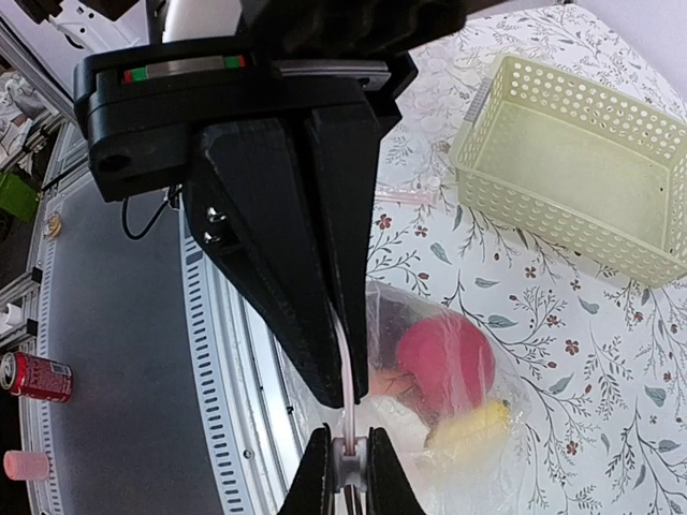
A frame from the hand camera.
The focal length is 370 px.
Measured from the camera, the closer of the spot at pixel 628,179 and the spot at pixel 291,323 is the spot at pixel 291,323.
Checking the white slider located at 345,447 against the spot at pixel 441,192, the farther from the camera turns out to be the spot at pixel 441,192.
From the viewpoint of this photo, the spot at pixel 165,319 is 0.447m away.
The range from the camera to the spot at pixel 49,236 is 0.583m.
